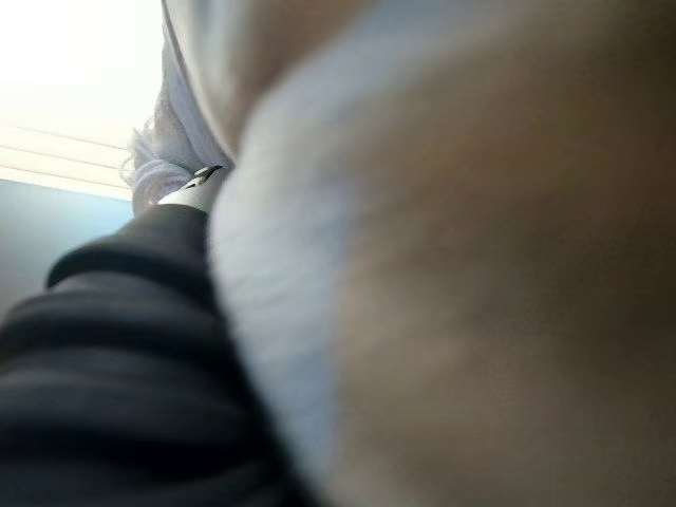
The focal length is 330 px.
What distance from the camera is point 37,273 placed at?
530 millimetres
